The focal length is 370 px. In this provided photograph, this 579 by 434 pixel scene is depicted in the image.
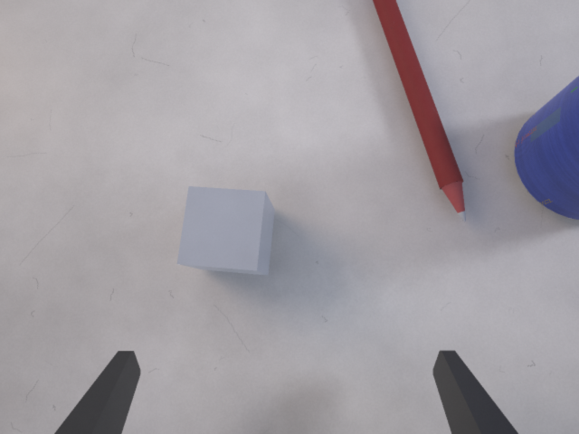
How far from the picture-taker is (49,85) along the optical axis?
19.1 centimetres

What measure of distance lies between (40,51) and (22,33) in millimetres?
17

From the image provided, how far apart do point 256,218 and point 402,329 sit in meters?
0.076

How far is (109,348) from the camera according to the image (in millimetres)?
160

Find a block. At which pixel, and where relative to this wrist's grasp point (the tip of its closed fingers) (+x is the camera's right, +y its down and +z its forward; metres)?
(227, 231), offset (-0.022, -0.043, 0.011)

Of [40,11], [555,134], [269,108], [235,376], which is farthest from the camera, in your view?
[40,11]

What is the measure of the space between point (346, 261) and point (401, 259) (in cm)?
2.3

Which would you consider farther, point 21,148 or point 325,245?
point 21,148

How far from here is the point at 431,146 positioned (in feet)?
0.520

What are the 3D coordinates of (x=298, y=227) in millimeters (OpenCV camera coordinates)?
(4, 5, 164)

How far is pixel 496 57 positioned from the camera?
17.4cm

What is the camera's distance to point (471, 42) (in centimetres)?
17.6

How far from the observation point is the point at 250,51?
0.185 m

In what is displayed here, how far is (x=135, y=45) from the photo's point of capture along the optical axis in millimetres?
191

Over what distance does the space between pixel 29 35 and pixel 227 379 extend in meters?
0.205

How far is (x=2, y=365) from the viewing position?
0.532 ft

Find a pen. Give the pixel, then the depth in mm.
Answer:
(422,104), 162 mm

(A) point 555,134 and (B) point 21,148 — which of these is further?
(B) point 21,148

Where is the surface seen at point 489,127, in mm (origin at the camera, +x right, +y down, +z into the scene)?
(90, -41, 167)
